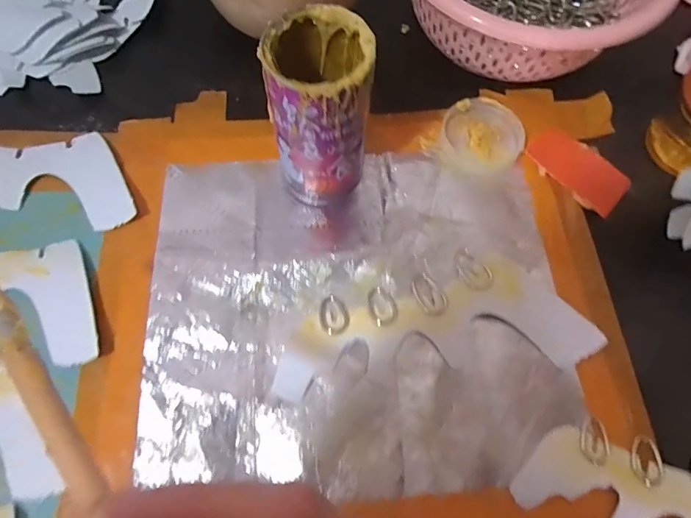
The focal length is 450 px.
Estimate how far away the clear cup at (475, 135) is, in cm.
36.8
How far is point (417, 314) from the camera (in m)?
0.304
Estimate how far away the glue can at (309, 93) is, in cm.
30.4
